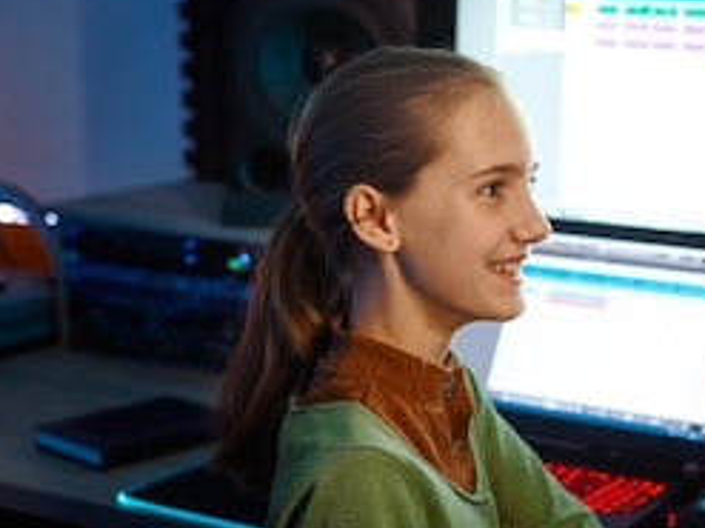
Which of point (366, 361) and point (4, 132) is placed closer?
point (366, 361)

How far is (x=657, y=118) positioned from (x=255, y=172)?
63 cm

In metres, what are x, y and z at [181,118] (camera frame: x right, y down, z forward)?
(-0.30, -0.26, 2.92)

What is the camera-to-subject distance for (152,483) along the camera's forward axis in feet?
5.65

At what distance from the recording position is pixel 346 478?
3.68ft

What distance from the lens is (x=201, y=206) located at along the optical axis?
90.6 inches

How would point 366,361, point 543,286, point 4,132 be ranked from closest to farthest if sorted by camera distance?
point 366,361, point 543,286, point 4,132

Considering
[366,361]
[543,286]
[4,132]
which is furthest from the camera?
[4,132]

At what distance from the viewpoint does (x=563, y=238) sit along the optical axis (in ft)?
5.88

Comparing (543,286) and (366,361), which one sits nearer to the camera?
(366,361)

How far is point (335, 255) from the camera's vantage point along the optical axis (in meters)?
1.31

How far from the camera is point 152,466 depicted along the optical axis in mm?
1802

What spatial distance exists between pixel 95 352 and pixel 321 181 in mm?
1076

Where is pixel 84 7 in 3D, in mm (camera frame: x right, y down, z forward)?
(-505, -487, 3151)

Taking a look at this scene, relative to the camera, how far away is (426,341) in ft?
4.24

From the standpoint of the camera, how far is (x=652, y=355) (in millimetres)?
1685

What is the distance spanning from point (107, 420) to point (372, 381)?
0.73 meters

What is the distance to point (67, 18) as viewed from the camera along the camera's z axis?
321cm

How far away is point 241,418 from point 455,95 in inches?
13.7

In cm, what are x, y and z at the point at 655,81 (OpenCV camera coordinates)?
(34, -21, 175)

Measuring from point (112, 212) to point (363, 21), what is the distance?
0.44 metres

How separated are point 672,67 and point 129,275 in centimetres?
85
